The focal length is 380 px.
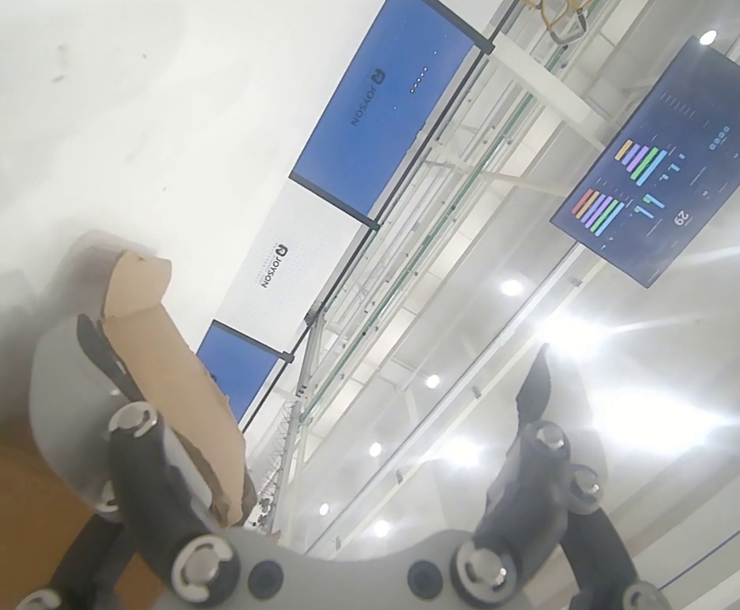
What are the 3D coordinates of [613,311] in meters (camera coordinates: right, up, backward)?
(2.355, -0.062, -3.706)

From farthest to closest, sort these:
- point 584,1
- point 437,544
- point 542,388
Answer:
point 584,1
point 542,388
point 437,544

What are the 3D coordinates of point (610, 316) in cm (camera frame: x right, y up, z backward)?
(234.5, -11.6, -372.6)

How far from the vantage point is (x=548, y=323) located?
4159 mm

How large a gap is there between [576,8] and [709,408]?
11.977ft

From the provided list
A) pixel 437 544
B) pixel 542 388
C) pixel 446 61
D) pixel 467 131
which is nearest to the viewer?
pixel 437 544

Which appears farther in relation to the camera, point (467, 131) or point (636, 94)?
point (467, 131)

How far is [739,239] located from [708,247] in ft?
0.74

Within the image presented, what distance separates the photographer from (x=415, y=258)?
5.00 meters

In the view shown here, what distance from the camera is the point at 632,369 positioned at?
136.90 inches

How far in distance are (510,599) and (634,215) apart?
11.452 ft

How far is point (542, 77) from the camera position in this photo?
320.9 cm

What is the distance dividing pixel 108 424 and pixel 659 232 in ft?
11.94

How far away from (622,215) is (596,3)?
220.6cm

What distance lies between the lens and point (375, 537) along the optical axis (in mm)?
5247

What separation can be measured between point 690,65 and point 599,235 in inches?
47.64

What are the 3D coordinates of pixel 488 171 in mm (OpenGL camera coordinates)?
(1375, 1550, -4486)

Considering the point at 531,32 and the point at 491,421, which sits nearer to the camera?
the point at 531,32

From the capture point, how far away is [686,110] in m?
2.51

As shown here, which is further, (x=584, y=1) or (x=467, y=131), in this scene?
(x=467, y=131)

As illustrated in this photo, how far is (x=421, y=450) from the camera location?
15.608ft

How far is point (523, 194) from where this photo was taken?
4.55 metres

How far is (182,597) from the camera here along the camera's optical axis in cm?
5.0
